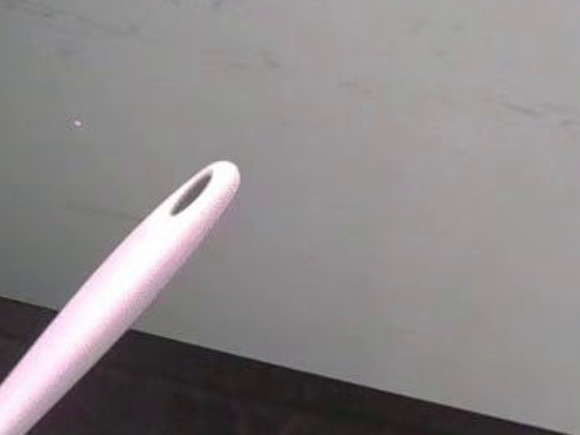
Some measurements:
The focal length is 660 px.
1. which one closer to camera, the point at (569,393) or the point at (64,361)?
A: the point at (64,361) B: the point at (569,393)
A
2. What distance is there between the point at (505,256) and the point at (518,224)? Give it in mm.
35 mm.
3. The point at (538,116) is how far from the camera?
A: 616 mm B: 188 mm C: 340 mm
A
